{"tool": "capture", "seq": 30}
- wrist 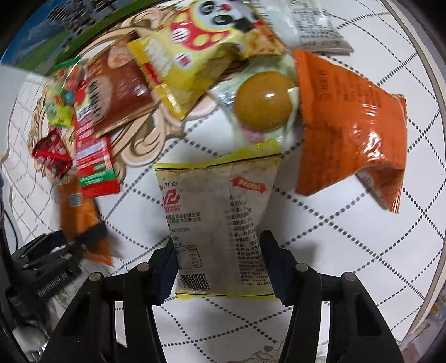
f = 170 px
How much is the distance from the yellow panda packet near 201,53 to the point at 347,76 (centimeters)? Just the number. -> 8.4
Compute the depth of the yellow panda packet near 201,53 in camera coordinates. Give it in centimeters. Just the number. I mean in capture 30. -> 7.5
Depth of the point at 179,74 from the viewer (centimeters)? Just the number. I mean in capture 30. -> 8.2
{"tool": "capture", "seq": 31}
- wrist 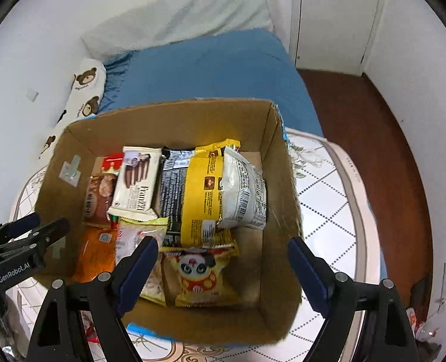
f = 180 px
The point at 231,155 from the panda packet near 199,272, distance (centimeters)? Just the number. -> 13.2
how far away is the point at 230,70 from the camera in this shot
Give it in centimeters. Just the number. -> 79.6
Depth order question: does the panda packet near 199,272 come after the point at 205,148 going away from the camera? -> No
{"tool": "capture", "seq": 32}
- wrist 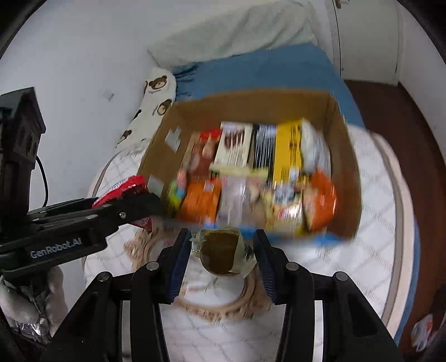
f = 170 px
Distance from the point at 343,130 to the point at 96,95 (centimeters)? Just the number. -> 129.1
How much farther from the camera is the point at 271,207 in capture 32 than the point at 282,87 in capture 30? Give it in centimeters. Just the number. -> 16.7
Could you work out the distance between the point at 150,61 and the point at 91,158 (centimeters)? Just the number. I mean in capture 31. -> 99.6
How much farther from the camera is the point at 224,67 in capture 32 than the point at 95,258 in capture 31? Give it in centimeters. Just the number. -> 87.7
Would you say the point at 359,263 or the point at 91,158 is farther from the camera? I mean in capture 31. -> point at 91,158
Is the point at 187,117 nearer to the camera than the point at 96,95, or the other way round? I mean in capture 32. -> point at 187,117
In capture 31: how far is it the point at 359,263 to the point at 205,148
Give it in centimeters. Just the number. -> 28.2
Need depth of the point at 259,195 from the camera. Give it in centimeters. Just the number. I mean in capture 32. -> 26.7
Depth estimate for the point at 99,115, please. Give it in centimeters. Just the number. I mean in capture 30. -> 9.5
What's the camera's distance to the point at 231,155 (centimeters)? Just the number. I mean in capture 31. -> 21.2
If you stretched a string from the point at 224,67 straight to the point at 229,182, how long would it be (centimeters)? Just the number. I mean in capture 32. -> 119.0
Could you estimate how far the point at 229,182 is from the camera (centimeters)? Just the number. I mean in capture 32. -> 26.5
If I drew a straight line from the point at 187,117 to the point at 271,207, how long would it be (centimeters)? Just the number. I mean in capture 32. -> 26.2
